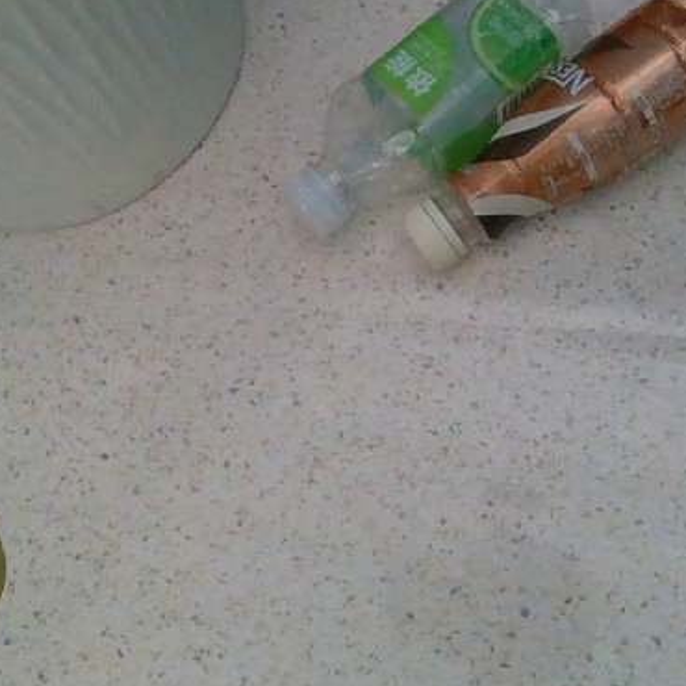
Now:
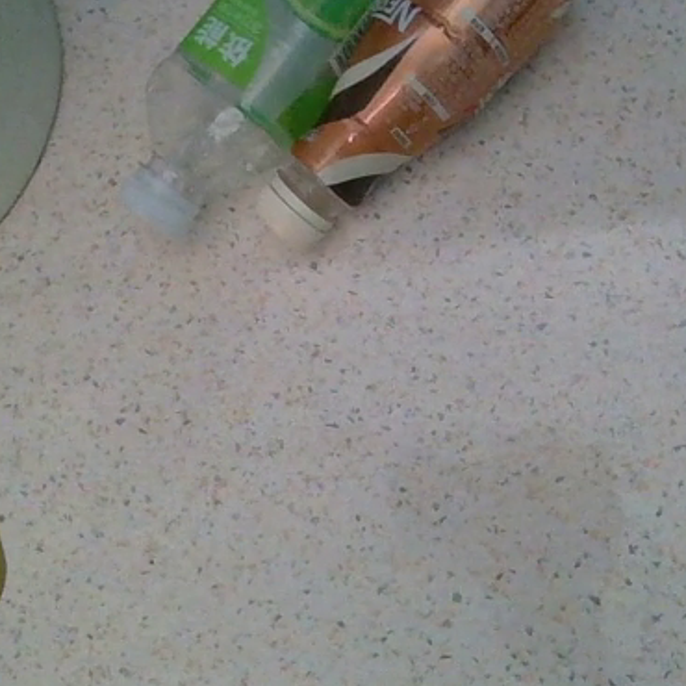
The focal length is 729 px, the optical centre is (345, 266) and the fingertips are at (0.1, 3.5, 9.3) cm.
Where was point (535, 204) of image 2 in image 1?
[653, 272]
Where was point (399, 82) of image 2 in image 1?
[562, 138]
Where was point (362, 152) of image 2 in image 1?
[513, 193]
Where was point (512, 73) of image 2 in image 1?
[655, 152]
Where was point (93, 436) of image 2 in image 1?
[206, 399]
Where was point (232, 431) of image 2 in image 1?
[338, 419]
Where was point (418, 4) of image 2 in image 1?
[591, 75]
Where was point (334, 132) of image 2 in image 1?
[492, 170]
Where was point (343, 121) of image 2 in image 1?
[502, 162]
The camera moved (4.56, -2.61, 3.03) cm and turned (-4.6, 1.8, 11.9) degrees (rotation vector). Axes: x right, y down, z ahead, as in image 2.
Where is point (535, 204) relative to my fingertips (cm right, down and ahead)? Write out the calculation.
In image 1: (653, 272)
Lens distortion: small
With the camera's turn undone = (653, 272) rotated by (4.6, -1.8, -11.9) degrees = (617, 153)
Disparity in x = 617 - 535 = 82 px
Pixels from centre = 617 - 345 = 272 px
Depth = (focal length * move right - pixels from centre * move ahead) / disparity = (729 * 4.56 - 272 * 3.03) / 82 = (3324.24 - 824.16) / 82 = 2500.08 / 82 = 30.5 cm
Right of the camera = (x - centre x) * depth / focal length = (535 - 345) * 30.5 / 729 = 7.9 cm
Down from the camera = (y - centre y) * depth / focal length = (204 - 266) * 30.5 / 729 = -2.6 cm
Offset = (right, down, depth) - fingertips = (7.9, -2.6, 30.5) - (0.1, 3.5, 9.3) = (7.8, -6.1, 21.2) cm
Would the fingertips close on that exact spot? no
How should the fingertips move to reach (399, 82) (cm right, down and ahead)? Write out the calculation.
In image 1: (562, 138)
Lens distortion: small
With the camera's turn undone = (562, 138) rotated by (4.6, -1.8, -11.9) degrees = (504, 38)
Disparity in x = 504 - 399 = 105 px
Pixels from centre = 504 - 345 = 159 px
Depth = (focal length * move right - pixels from centre * move ahead) / disparity = (729 * 4.56 - 159 * 3.03) / 105 = (3324.24 - 481.77) / 105 = 2842.47 / 105 = 27.1 cm
Right of the camera = (x - centre x) * depth / focal length = (399 - 345) * 27.1 / 729 = 2.0 cm
Down from the camera = (y - centre y) * depth / focal length = (82 - 266) * 27.1 / 729 = -6.8 cm
Offset = (right, down, depth) - fingertips = (2.0, -6.8, 27.1) - (0.1, 3.5, 9.3) = (1.9, -10.3, 17.8) cm
Would the fingertips close on that exact spot? no
